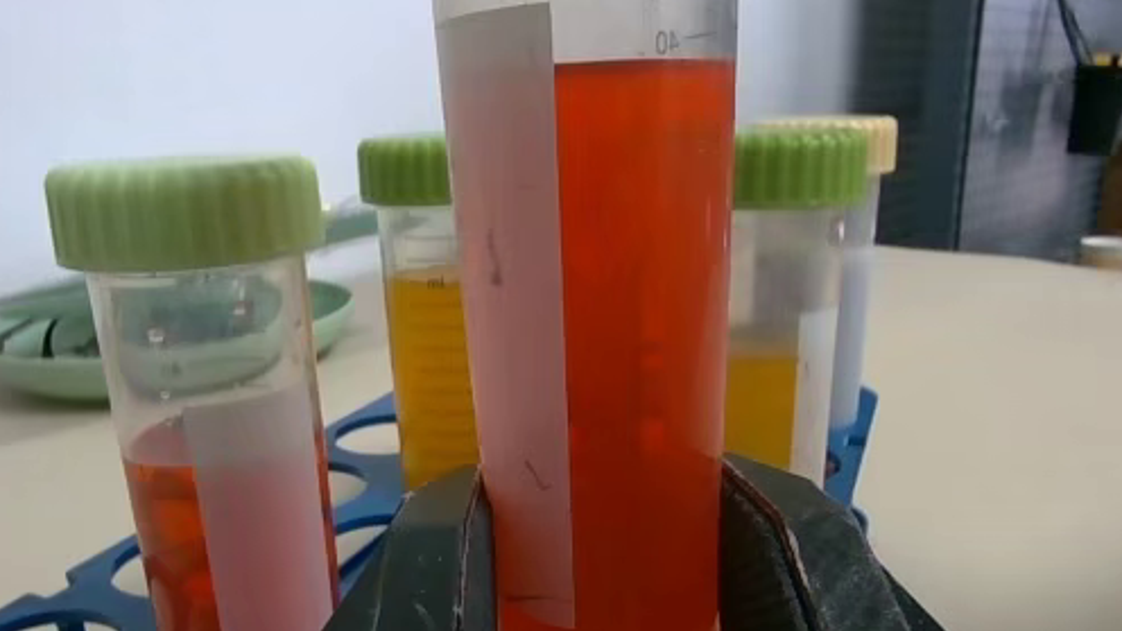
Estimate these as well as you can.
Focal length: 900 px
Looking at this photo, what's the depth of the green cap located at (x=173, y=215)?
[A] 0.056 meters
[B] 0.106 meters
B
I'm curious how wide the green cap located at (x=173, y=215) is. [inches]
0.5 inches
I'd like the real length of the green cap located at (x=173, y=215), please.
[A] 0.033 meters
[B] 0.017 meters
A
